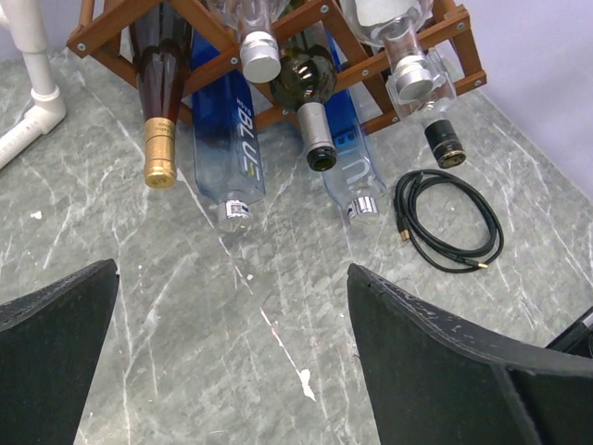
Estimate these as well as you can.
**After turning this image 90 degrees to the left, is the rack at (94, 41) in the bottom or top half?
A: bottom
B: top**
A

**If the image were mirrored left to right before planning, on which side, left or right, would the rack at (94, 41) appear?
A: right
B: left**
A

